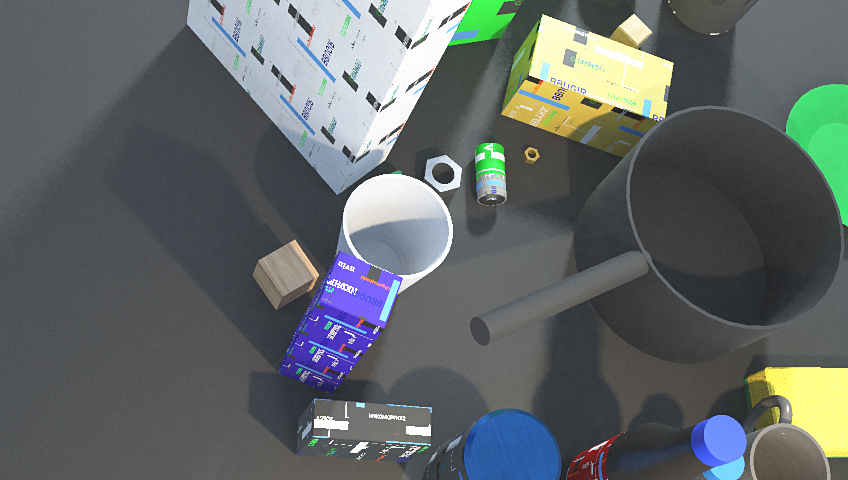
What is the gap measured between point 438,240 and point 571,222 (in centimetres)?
18.3

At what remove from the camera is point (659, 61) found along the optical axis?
3.237 feet

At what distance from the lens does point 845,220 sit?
104.8cm

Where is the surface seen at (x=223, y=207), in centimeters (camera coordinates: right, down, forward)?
(-16.6, -2.7, 90.3)

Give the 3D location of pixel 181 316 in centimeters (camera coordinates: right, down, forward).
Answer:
(-19.2, 6.0, 86.0)

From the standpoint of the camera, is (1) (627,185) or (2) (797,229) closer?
(1) (627,185)

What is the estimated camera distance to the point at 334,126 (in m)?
0.863

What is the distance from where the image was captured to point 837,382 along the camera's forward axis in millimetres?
955

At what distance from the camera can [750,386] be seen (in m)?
0.962

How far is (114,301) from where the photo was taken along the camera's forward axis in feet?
2.791

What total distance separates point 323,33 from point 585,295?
27.5cm

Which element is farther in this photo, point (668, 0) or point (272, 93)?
point (668, 0)

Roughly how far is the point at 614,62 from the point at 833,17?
13.49 inches

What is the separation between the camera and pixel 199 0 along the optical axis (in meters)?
0.909

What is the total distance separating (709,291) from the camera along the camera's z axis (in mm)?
995

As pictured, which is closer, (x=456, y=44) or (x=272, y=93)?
(x=272, y=93)

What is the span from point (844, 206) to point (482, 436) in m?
0.505
